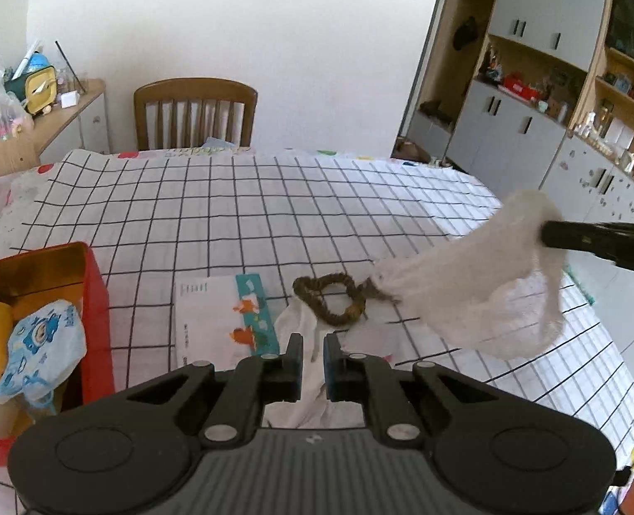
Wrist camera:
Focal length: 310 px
camera depth of the spot at pixel (x=345, y=54) (m): 1.053
the spot at pixel (x=396, y=40) vs the spot at pixel (x=520, y=186) farther: spot at pixel (x=520, y=186)
the spot at pixel (x=303, y=255) compared to the spot at pixel (x=402, y=130), nearer: spot at pixel (x=303, y=255)
range to the spot at pixel (x=132, y=375) (m): 0.213
the spot at pixel (x=222, y=73) depth estimate (m): 0.965
the spot at pixel (x=132, y=375) / the spot at pixel (x=520, y=186) distance (m): 2.424
